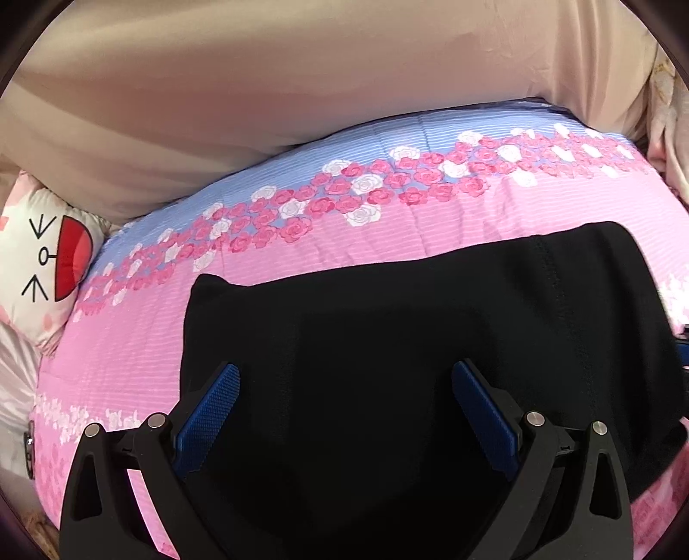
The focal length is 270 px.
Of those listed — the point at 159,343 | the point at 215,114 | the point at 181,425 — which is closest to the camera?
the point at 181,425

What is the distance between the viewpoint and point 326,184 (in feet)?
0.952

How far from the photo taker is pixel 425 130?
0.993 ft

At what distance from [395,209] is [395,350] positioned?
0.488 ft

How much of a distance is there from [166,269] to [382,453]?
0.323m

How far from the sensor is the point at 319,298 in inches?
6.24

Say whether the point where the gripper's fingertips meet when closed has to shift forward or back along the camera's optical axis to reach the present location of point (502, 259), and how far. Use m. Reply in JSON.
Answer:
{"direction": "forward", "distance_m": 0.021}

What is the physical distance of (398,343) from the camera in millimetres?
139

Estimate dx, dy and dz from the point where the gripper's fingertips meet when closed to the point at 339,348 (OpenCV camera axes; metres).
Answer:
(-0.004, -0.004, 0.009)

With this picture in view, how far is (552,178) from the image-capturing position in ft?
0.707

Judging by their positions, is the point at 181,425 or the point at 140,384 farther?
the point at 140,384

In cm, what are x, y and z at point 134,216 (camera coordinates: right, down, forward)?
(-43.7, -15.0, 40.4)

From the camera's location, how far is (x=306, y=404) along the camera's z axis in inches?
4.92

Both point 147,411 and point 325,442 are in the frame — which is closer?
point 325,442

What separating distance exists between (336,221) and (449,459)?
0.701 ft

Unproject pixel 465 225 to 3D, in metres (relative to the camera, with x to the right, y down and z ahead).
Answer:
(0.101, -0.054, 0.205)

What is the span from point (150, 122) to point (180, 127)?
4.9 centimetres

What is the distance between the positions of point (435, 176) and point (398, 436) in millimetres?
246

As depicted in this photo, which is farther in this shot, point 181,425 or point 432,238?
point 432,238

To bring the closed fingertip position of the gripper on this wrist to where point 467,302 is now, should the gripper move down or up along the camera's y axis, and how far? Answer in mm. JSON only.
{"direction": "up", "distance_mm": 27}

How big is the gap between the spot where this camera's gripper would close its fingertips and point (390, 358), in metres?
0.024

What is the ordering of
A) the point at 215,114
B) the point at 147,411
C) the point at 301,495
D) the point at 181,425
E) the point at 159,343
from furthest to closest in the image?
the point at 215,114 > the point at 159,343 > the point at 147,411 > the point at 301,495 > the point at 181,425

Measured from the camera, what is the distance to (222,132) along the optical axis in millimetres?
284

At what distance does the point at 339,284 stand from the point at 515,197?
19.5cm

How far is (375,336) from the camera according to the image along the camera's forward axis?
0.142 metres

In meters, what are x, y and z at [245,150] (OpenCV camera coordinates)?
(-0.148, -0.204, 0.332)

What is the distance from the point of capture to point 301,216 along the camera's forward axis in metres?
0.266
